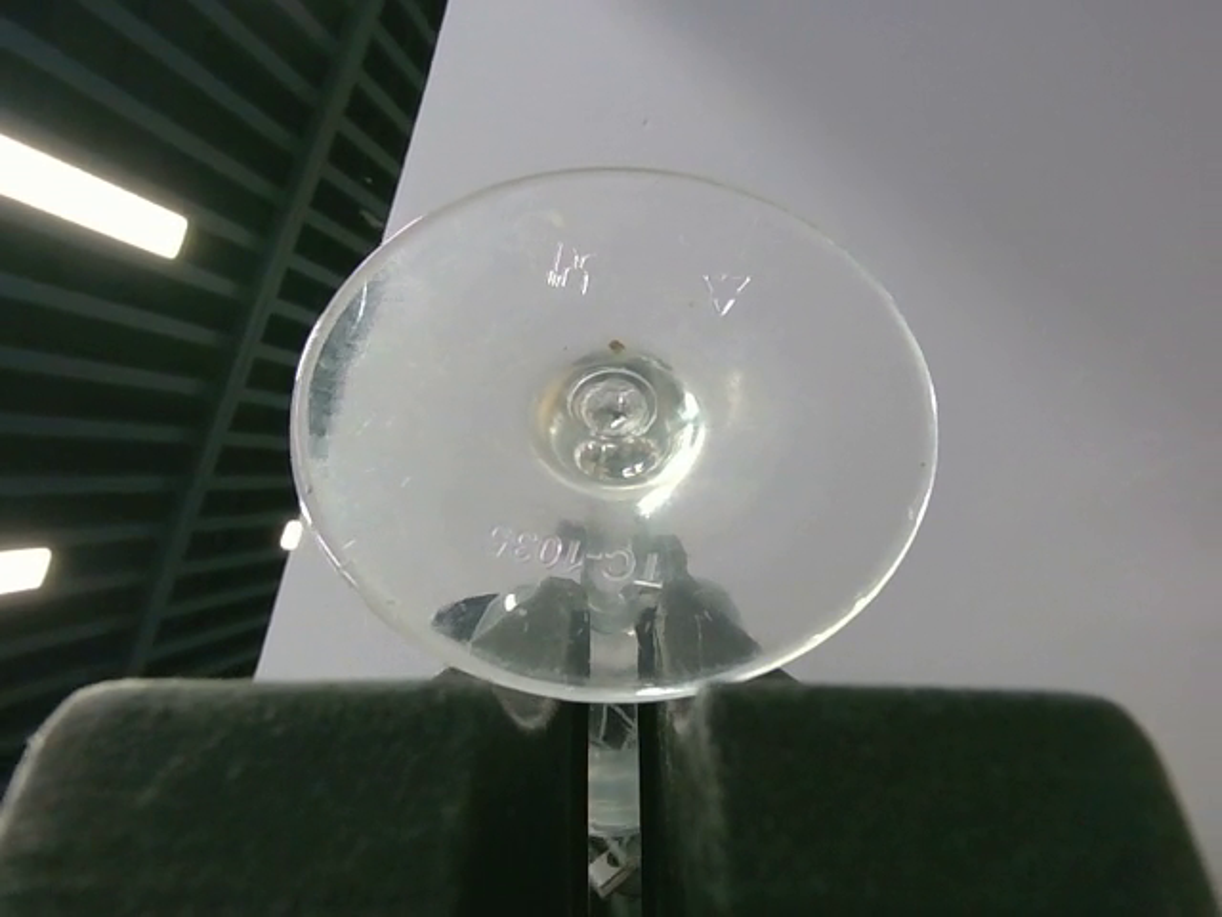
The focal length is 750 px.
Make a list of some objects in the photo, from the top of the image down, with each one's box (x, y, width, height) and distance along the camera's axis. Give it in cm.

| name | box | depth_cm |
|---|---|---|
| white ceiling light | [0, 134, 187, 124] | 156.0 |
| white ceiling light | [0, 546, 52, 48] | 187.6 |

